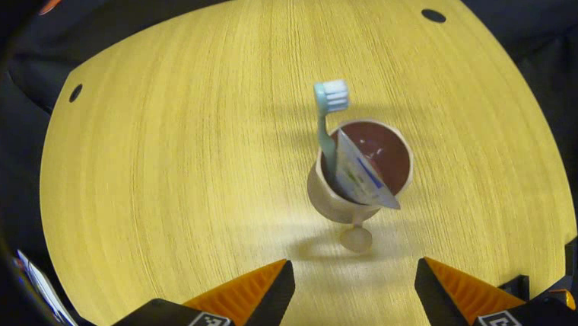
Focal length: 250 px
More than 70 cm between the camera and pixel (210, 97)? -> nope
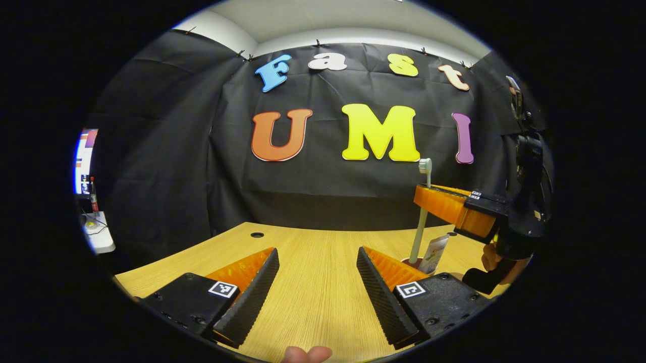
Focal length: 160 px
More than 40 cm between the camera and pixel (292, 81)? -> yep
